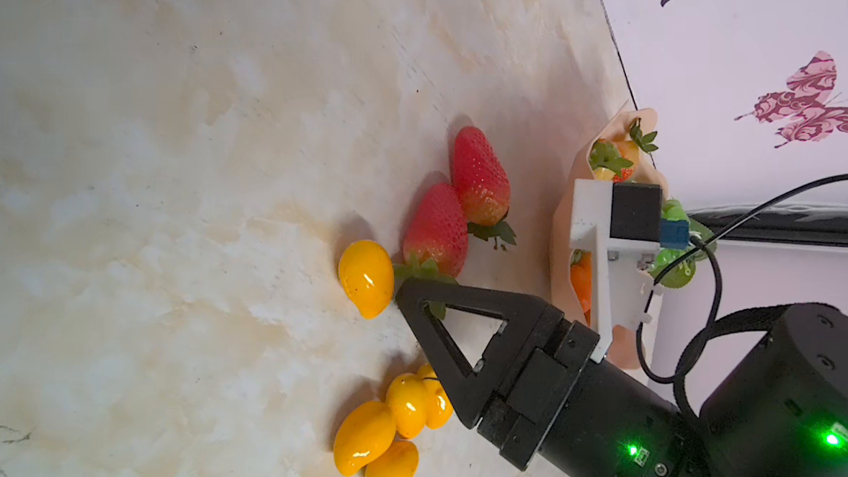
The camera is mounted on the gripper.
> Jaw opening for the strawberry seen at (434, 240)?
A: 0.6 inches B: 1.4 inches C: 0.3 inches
B
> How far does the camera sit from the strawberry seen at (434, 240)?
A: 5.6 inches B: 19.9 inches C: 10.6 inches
C
